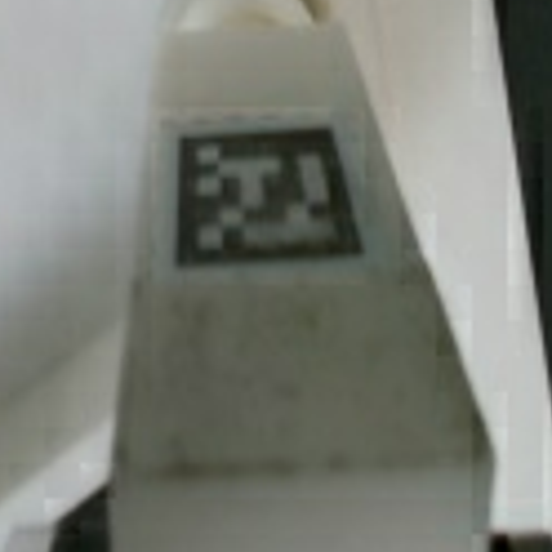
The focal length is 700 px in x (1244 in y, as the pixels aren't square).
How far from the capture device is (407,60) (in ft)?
0.420

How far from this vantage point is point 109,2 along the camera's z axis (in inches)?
5.47

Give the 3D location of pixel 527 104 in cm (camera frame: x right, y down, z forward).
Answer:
(5.8, -2.2, 16.5)

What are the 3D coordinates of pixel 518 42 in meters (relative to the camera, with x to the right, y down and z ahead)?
(0.054, -0.030, 0.161)

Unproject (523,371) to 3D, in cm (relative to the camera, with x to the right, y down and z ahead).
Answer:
(5.0, 1.1, 14.7)

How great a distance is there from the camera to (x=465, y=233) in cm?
13.8

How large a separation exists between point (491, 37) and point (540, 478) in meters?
0.056

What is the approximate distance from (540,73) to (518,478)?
0.170 ft

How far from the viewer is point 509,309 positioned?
0.143 metres

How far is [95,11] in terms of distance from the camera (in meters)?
0.139

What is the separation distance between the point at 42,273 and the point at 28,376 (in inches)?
0.55

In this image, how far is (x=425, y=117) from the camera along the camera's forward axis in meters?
0.131

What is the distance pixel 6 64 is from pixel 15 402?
0.043 meters

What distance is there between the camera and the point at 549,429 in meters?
0.151

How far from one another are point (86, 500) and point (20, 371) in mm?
22

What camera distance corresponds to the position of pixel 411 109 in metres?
0.130

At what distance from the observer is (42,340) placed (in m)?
0.151
